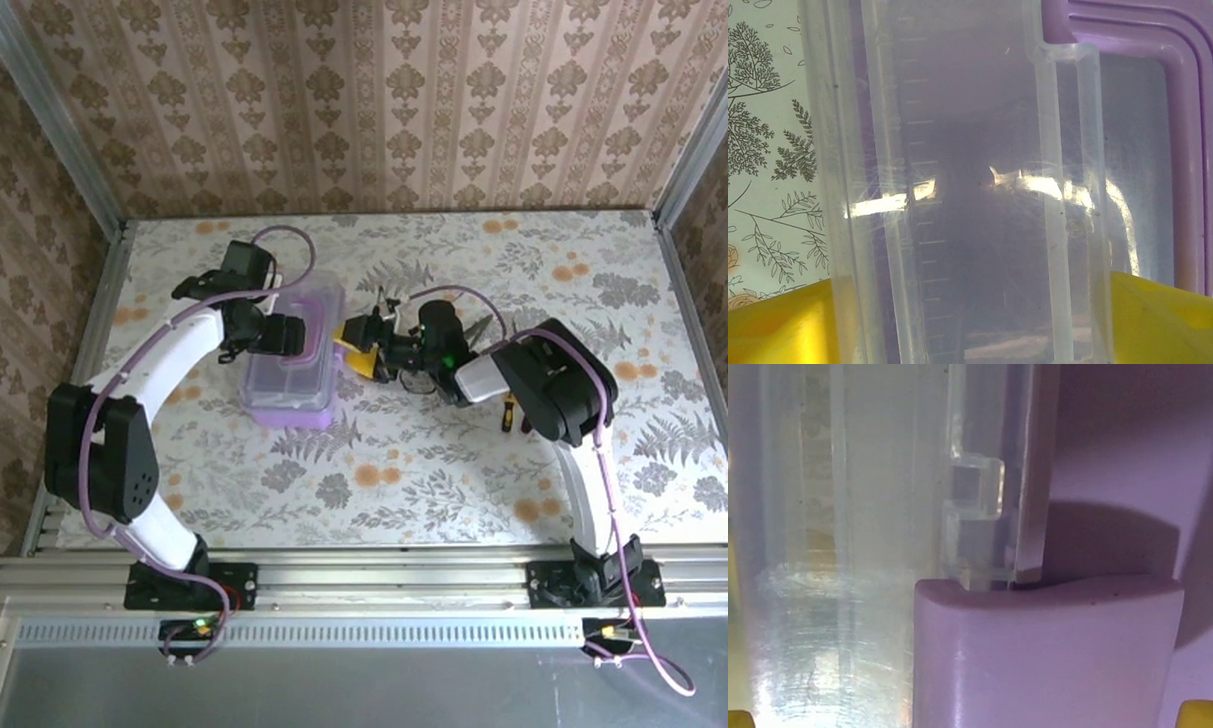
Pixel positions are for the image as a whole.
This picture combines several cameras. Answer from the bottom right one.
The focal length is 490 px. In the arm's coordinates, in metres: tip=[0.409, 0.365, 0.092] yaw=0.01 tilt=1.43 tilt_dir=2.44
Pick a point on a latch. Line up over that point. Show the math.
Latch: pixel (1043, 697)
Where the gripper would land: (1056, 723)
Offset right in the picture ~ 0.009 m (as if seen from straight overhead; perspective puts the point's pixel left of the landing spot)
Offset up in the picture ~ 0.005 m
Picture right, in the arm's axes = (cos(yaw), sin(yaw)) = (cos(0.01), sin(0.01)) = (1.000, 0.010)
Picture up, in the arm's axes = (-sin(yaw), cos(yaw)) = (-0.010, 1.000)
Move = offset right * picture right + offset up * picture up = 0.009 * (1.000, 0.010) + 0.005 * (-0.010, 1.000) = (0.009, 0.005) m
Target = tip + move = (0.409, 0.365) + (0.009, 0.005) = (0.418, 0.370) m
Distance to move = sqrt(0.009**2 + 0.005**2) = 0.010 m
Lined up before the move (within 0.02 m)? 0.010 < 0.02, so yes
